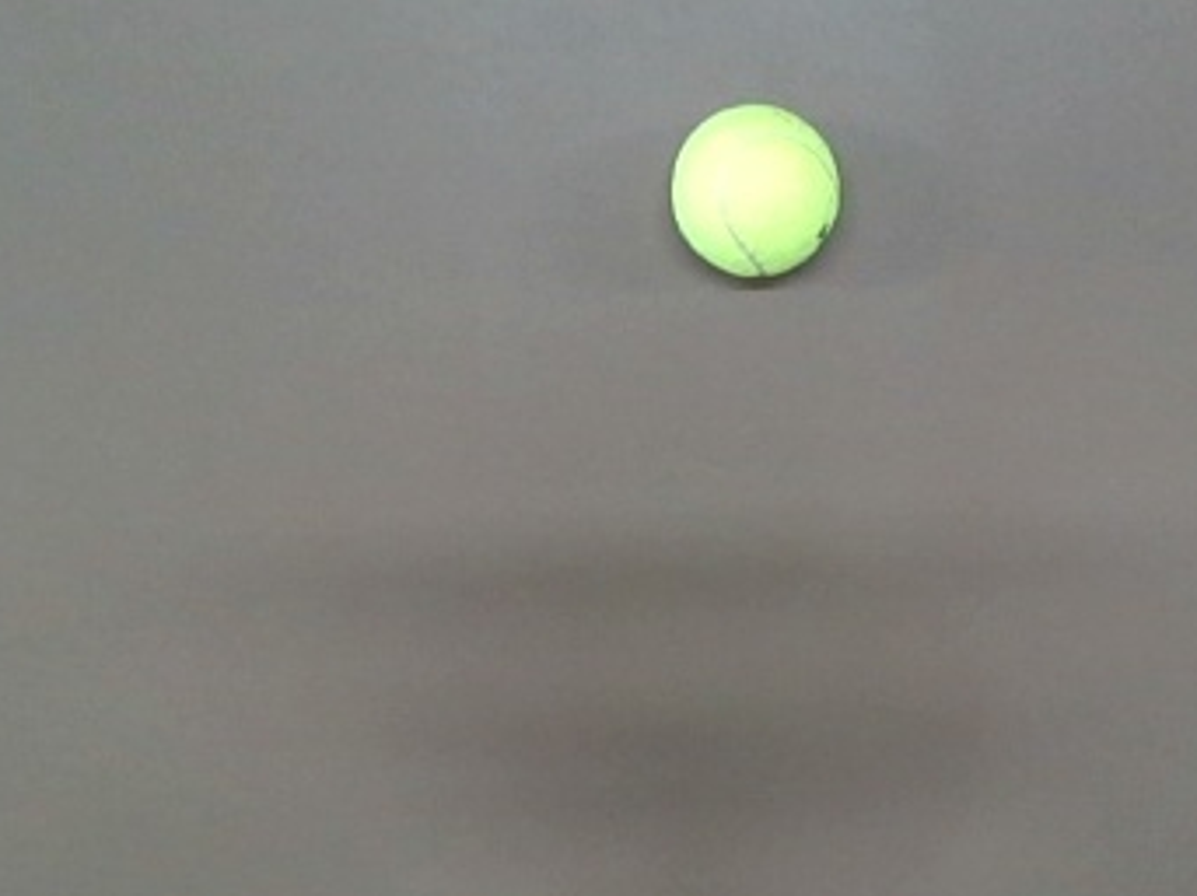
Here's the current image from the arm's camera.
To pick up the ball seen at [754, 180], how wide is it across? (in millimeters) About 63 mm across.
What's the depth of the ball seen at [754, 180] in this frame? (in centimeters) Roughly 51.3 cm from the viewpoint.
